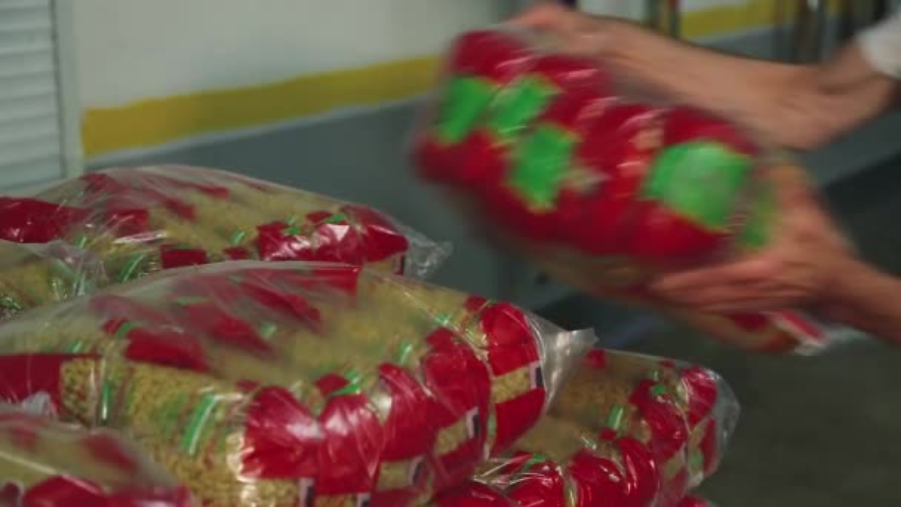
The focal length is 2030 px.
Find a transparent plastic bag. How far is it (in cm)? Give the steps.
Position in the image: (602, 180)
Endpoints: (442, 88), (836, 331)
Apparent span = √((836 - 442)² + (331 - 88)²) = 463 px
True span ≈ 43.0 cm
Depth = focal length × true span / apparent span = 2030 × 43.0 / 463 = 188.5 cm
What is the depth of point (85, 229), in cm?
216.0
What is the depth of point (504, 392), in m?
1.95
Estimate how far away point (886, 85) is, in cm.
265.7
